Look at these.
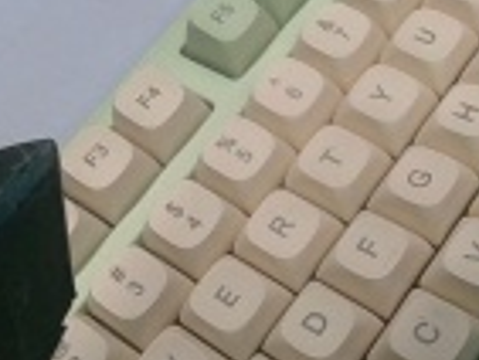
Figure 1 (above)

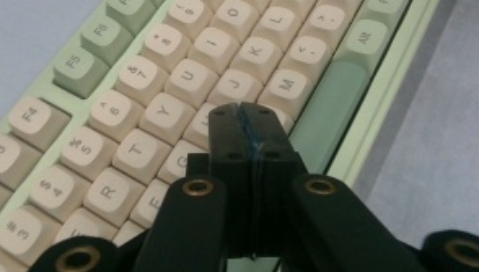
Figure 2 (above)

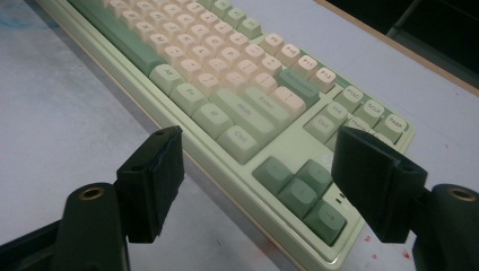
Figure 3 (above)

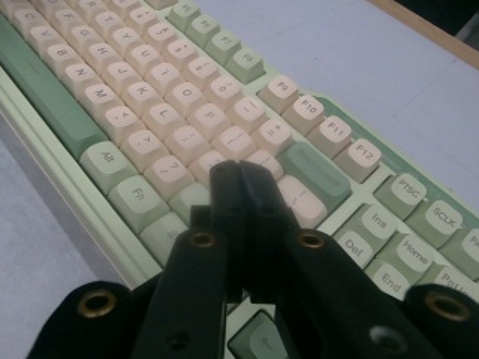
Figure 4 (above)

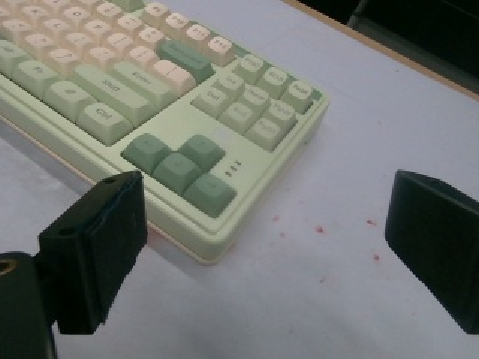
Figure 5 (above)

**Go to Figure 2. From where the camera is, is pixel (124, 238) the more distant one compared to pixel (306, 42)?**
nope

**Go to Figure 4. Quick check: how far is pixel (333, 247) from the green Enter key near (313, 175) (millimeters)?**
89 mm

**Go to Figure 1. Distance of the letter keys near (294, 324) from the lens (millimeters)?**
142 mm

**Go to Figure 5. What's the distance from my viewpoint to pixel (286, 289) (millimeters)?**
162 mm

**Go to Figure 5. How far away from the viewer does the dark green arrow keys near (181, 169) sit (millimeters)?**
154 mm

